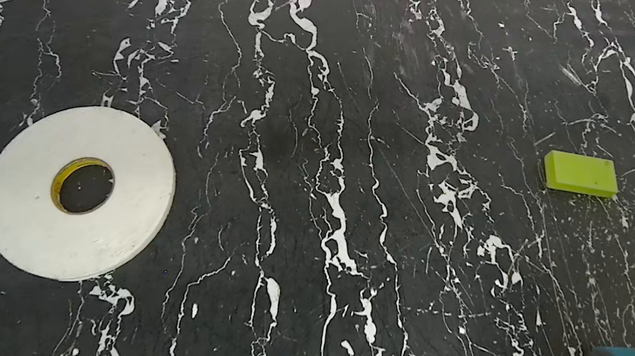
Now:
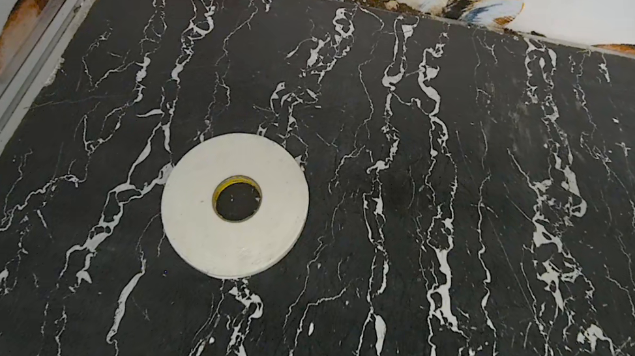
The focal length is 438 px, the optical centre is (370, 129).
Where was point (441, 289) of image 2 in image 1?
[336, 235]
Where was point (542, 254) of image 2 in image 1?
[437, 176]
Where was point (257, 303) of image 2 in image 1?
[127, 298]
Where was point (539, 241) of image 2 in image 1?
[433, 163]
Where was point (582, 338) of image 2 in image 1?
[482, 251]
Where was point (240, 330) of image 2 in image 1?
[110, 332]
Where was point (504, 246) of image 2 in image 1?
[399, 176]
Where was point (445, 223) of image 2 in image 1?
[334, 164]
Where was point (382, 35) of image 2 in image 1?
out of view
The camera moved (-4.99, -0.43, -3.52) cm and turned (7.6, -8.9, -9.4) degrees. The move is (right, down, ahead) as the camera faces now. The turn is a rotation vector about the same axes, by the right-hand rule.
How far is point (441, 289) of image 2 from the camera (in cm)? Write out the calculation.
In image 1: (336, 235)
Lens distortion: small, but non-square pixels can throw off triangulation
Depth by eye ≈ 36.5 cm
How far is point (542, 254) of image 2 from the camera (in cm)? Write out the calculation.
In image 1: (437, 176)
Lens distortion: small, but non-square pixels can throw off triangulation
Depth by eye ≈ 39.2 cm
